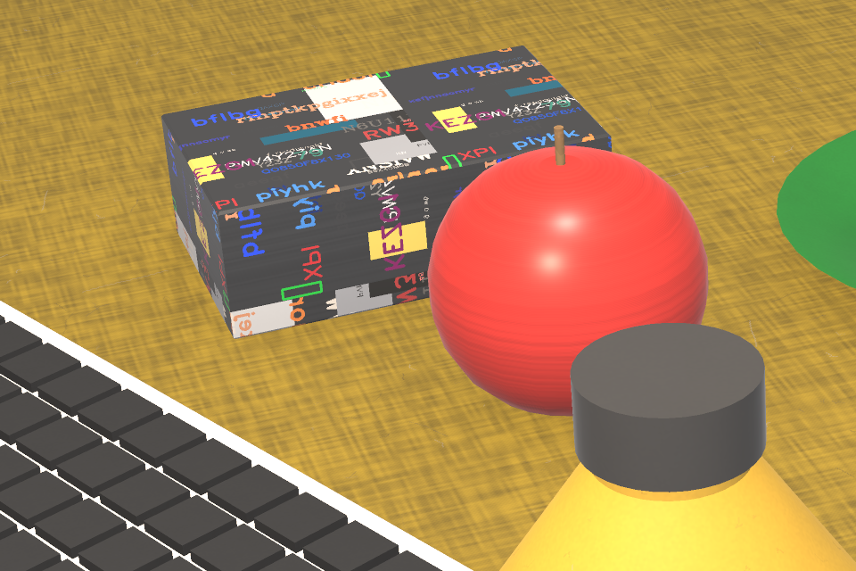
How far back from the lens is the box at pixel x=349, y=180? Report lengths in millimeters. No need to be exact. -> Close to 734mm.
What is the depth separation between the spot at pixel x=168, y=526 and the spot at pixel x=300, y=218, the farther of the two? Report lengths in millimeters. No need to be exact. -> The gap is 107mm.
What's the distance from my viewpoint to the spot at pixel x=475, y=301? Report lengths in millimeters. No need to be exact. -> Maybe 658mm.
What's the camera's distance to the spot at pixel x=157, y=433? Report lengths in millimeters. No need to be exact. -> 664mm from the camera.
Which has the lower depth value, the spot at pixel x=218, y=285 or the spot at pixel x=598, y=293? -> The spot at pixel x=598, y=293 is closest.
